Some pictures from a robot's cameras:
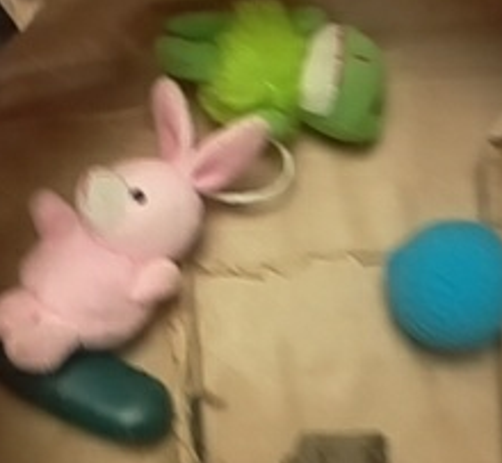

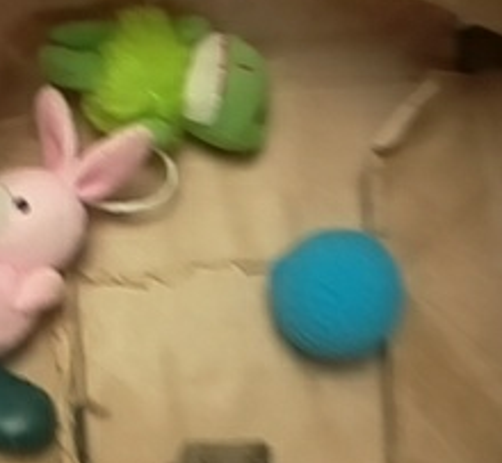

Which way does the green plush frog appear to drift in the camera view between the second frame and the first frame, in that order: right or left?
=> Right
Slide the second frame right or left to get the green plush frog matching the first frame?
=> Right
